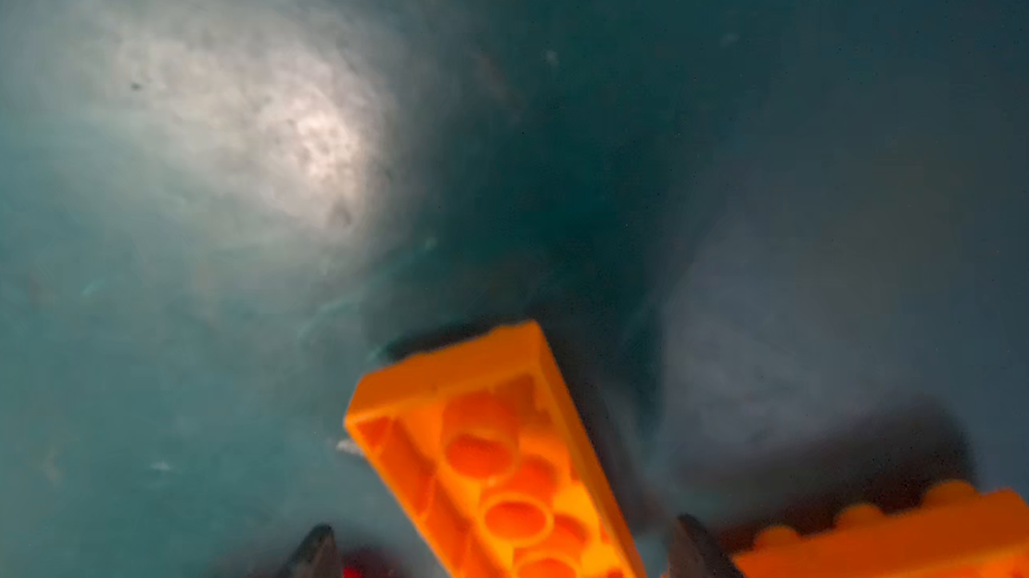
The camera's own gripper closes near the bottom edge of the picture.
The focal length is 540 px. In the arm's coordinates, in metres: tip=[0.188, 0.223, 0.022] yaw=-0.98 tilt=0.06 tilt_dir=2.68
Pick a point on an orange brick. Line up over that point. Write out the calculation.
Orange brick: at (465, 426)
Going straight down, the gripper lands at: (490, 540)
Gap right in the image: about -0.004 m
Gap up in the image: about 0.028 m
Image right, in the arm's axes = (cos(yaw), sin(yaw)) = (cos(-0.98), sin(-0.98)) = (0.557, -0.830)
Image up, in the arm's axes = (-sin(yaw), cos(yaw)) = (0.830, 0.557)
Move = gap right * image right + gap up * image up = -0.004 * (0.557, -0.830) + 0.028 * (0.830, 0.557) = (0.021, 0.019) m
New position = tip + move = (0.188, 0.223) + (0.021, 0.019) = (0.209, 0.242) m
Distance to move = sqrt(0.021^2 + 0.019^2) = 0.028 m
Lined up before the move (within 0.02 m)? 0.028 >= 0.02, so no
